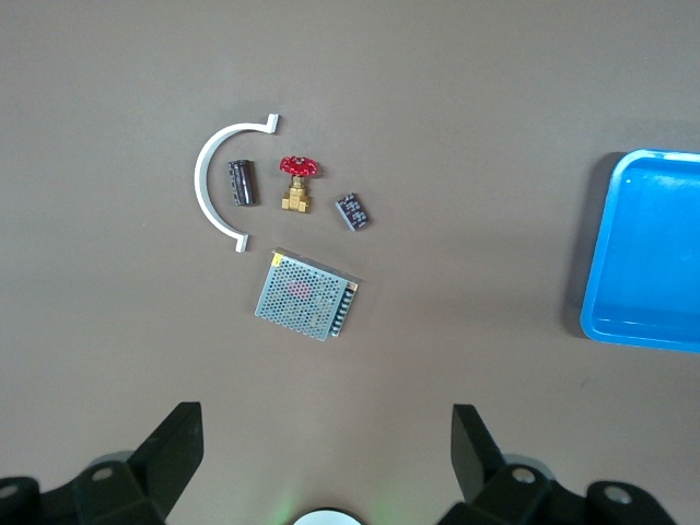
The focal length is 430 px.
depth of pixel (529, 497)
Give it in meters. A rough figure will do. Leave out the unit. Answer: 0.10
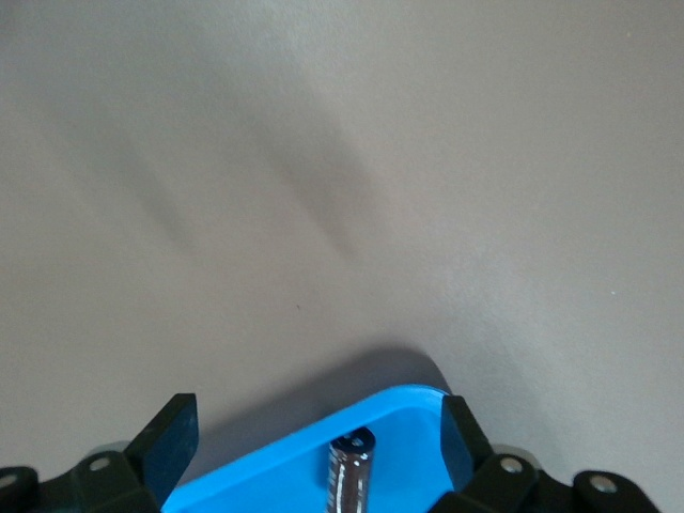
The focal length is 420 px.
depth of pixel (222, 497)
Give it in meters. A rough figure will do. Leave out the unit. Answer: 0.30
